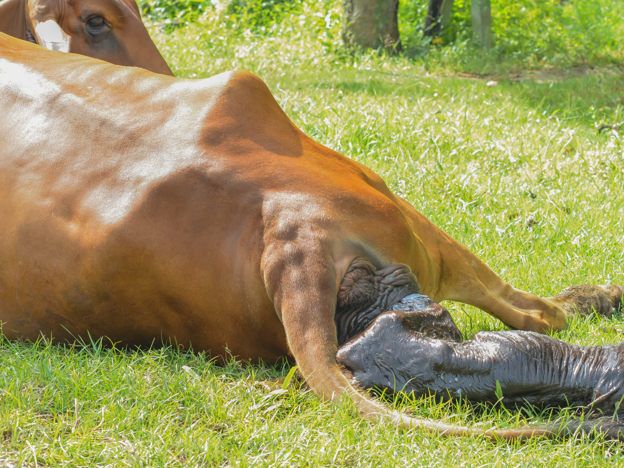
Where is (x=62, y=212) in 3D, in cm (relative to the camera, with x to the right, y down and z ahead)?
(-77, -7, 472)

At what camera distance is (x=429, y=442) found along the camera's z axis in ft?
12.6

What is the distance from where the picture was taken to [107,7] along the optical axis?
742 cm

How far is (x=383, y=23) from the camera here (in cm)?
1853

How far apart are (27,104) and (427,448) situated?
2.15 m

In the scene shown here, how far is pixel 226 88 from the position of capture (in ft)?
16.6

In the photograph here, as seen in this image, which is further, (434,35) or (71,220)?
(434,35)

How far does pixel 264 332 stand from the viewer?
15.1 ft

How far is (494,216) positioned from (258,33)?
12164mm

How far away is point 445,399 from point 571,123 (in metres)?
8.81

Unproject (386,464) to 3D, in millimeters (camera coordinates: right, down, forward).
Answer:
(181, 558, 3697)

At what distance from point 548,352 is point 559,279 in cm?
287

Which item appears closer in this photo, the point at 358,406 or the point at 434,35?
the point at 358,406

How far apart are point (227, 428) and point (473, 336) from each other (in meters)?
1.45

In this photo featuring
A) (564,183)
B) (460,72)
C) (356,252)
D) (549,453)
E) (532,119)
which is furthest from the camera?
(460,72)

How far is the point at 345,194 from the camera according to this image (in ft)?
15.5

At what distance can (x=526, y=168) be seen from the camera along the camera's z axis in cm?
1049

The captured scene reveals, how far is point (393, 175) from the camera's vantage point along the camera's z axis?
10009 millimetres

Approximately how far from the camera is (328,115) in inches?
486

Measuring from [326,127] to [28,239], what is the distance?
6958 mm

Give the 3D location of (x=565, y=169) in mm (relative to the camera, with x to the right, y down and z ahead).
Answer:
(1735, -439, 10487)

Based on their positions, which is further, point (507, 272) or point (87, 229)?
point (507, 272)

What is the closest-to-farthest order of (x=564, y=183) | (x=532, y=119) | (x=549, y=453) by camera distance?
1. (x=549, y=453)
2. (x=564, y=183)
3. (x=532, y=119)
